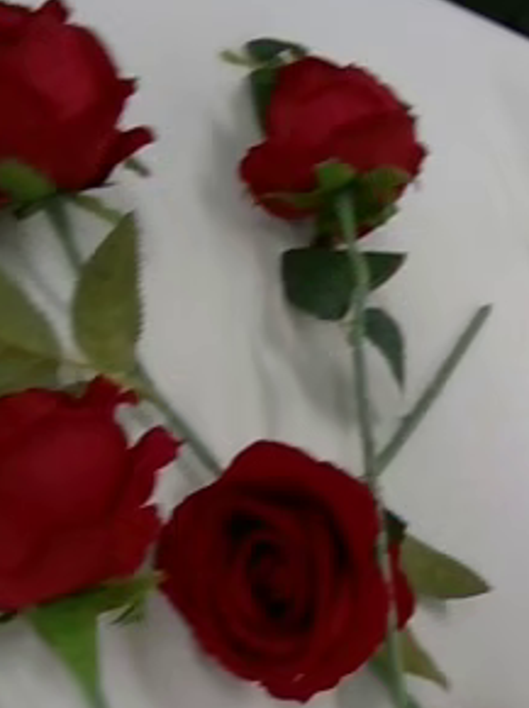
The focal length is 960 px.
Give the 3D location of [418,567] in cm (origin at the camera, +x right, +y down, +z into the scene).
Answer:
(7.3, 10.2, 44.3)

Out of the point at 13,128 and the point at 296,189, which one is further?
the point at 296,189

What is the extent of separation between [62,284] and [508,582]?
0.27 m

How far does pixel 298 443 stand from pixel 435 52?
1.269 ft

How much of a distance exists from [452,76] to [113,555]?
537 millimetres

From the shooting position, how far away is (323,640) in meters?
0.31

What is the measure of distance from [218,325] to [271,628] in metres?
0.16

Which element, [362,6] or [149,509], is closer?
[149,509]

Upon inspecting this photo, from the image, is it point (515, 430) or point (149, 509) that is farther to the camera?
point (515, 430)

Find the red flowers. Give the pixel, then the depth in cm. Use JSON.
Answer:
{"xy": [286, 565], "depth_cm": 33.0}

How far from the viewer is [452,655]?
43.7 cm

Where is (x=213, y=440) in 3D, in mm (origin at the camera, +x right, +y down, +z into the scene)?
(-21, 37, 403)

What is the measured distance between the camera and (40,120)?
0.34 metres

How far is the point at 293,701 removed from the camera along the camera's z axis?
365 millimetres

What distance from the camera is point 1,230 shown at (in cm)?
38.3

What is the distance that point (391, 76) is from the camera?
0.65m

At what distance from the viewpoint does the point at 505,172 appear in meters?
0.70

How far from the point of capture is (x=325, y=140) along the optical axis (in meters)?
0.45
